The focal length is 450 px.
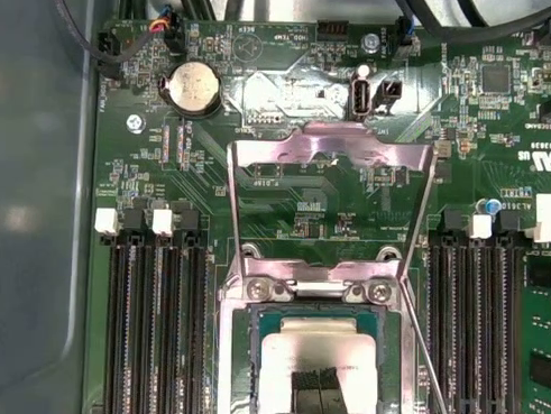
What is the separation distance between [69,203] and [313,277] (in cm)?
9.6

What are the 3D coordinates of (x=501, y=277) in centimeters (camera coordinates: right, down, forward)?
(8.7, 2.7, 16.8)

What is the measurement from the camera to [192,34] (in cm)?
18.4

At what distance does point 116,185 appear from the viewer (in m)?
0.180

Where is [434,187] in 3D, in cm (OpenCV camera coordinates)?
(6.4, -0.8, 17.6)

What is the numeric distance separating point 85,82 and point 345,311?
135mm

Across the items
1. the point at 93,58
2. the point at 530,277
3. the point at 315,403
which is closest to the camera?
the point at 315,403

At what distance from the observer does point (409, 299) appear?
17.1cm

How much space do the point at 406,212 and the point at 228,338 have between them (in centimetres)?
8.5

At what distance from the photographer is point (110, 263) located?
0.174 meters

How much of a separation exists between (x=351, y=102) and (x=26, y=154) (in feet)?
0.370

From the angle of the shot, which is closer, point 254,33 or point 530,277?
point 530,277

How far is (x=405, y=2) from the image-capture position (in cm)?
14.9

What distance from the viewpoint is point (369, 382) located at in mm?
163

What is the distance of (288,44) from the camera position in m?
0.183

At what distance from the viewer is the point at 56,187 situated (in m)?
0.158

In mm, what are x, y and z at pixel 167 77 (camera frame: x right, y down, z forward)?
(-42, -51, 177)

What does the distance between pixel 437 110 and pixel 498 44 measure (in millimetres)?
39

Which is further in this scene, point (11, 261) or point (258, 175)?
point (258, 175)

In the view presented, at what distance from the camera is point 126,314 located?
0.567 feet

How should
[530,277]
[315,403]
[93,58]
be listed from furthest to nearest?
[93,58]
[530,277]
[315,403]

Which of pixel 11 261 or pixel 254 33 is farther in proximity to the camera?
pixel 254 33

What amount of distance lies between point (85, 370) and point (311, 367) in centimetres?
8.7
